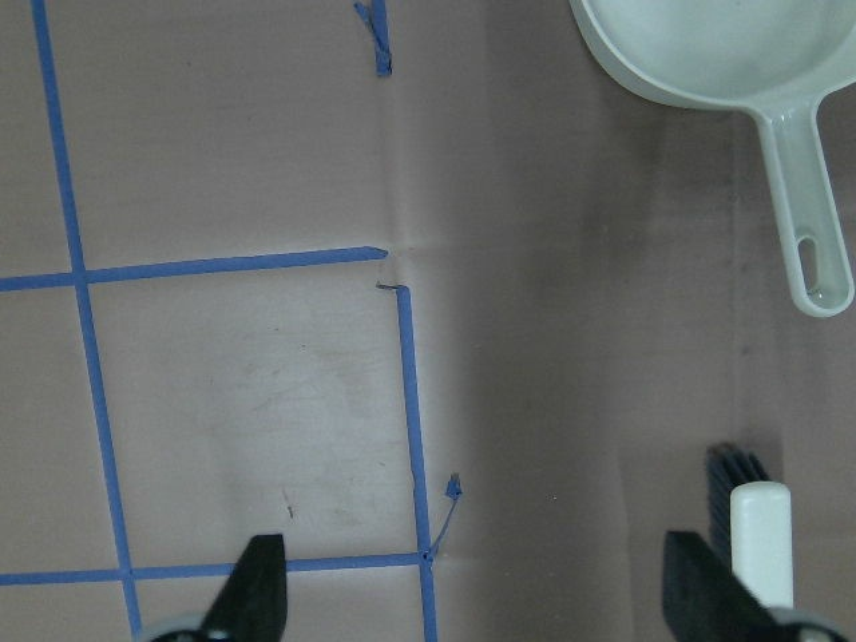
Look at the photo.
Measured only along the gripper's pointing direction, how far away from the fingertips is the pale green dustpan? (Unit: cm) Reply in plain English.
Approximately 29.0 cm.
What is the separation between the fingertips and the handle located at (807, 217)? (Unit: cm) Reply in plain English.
roughly 31.5 cm
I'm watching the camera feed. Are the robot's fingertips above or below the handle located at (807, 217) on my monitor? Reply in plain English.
In the frame, the robot's fingertips are below the handle located at (807, 217).
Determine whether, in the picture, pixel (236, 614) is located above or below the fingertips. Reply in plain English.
In the picture, pixel (236, 614) is below the fingertips.
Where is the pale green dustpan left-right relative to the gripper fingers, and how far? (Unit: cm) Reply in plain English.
From here, 21.4 cm to the right.
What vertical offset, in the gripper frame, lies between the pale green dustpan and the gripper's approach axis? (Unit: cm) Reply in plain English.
Jog 20.7 cm up.
